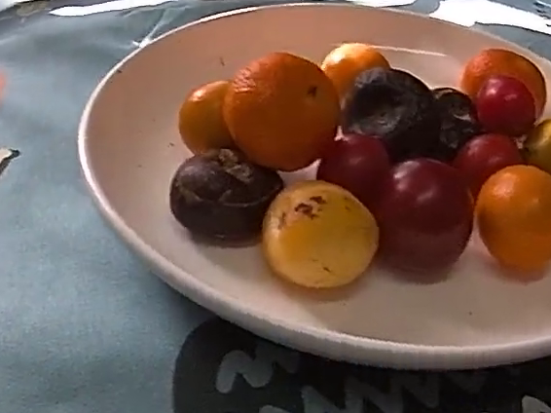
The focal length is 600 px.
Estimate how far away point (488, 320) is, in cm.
19.8
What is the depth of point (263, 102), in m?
0.21
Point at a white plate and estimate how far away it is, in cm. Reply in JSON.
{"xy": [477, 318], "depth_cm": 19.9}
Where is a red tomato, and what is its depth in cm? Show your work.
Pixel: (428, 208)
Endpoints: (423, 159), (423, 274)
Apparent size = 274 - 159 = 115 px
True size ~ 4.0 cm
Depth = focal length * true size / apparent size = 600 * 4.0 / 115 = 20.9 cm
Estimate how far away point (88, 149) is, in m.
0.22
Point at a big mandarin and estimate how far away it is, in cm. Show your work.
Pixel: (282, 102)
Endpoints: (256, 59), (309, 165)
Apparent size = sqrt((309 - 256)**2 + (165 - 59)**2) = 119 px
True size ~ 4.3 cm
Depth = focal length * true size / apparent size = 600 * 4.3 / 119 = 21.7 cm
